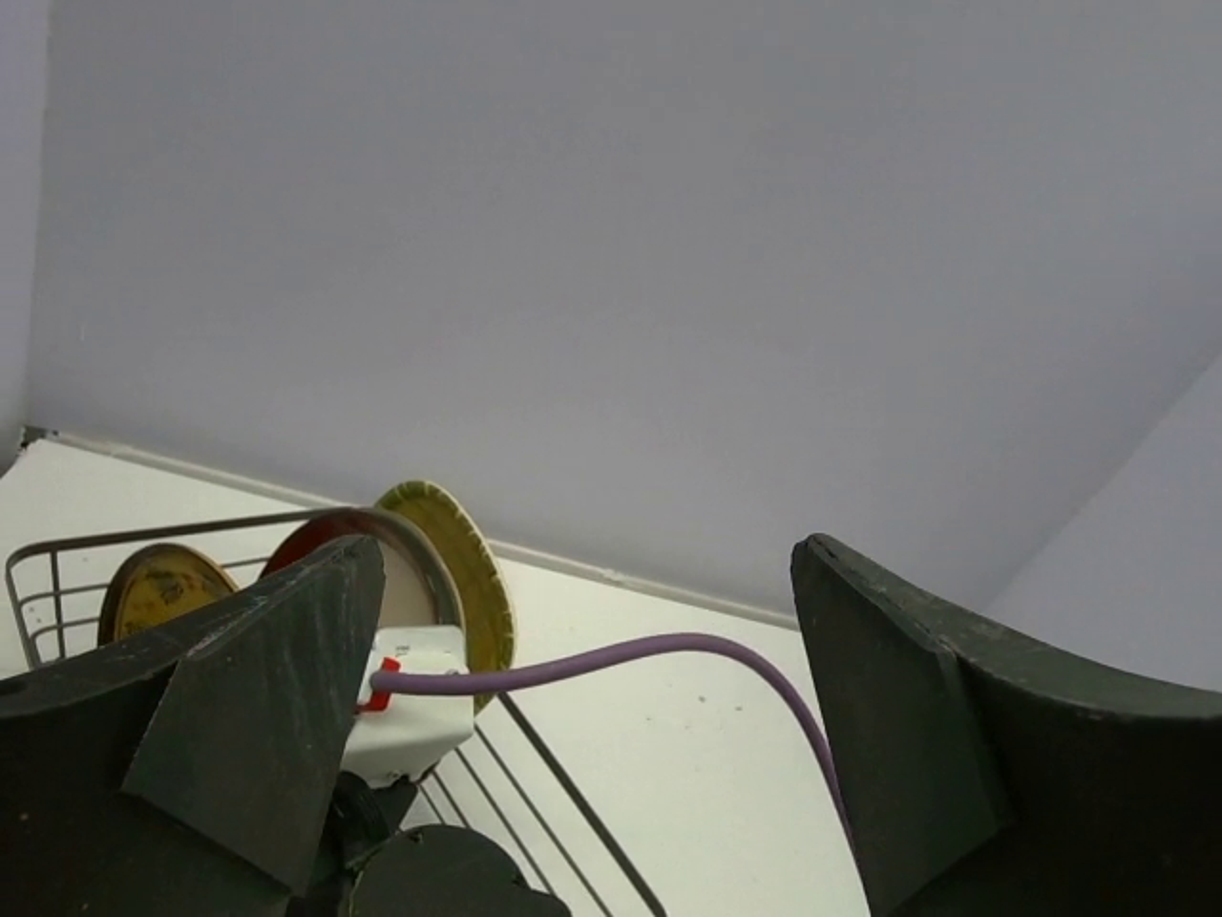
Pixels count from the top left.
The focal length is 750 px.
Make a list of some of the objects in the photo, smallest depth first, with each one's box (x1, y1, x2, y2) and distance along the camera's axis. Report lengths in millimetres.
yellow plate: [376, 481, 516, 672]; 485 mm
metal dish rack: [6, 510, 666, 917]; 591 mm

